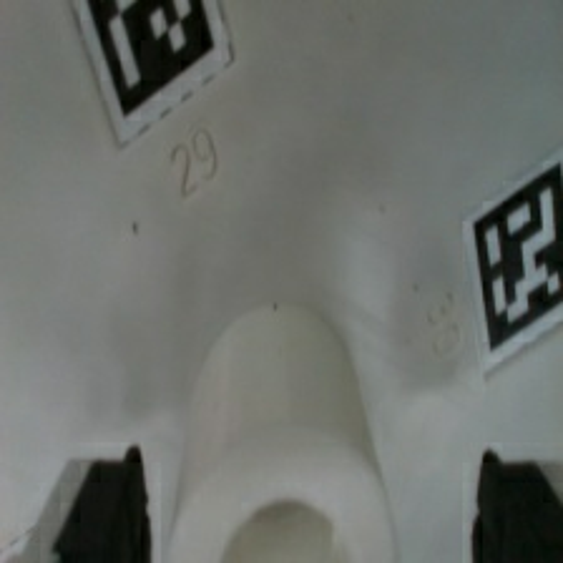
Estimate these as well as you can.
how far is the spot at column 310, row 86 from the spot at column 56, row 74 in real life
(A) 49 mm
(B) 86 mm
A
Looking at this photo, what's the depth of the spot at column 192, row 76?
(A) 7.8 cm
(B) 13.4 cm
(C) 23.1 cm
A
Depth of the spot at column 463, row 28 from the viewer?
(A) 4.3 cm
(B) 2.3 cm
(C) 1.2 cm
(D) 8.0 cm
D
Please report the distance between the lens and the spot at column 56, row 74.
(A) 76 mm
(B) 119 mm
A
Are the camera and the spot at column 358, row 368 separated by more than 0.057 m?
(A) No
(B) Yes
B
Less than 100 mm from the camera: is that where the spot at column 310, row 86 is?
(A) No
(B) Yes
B
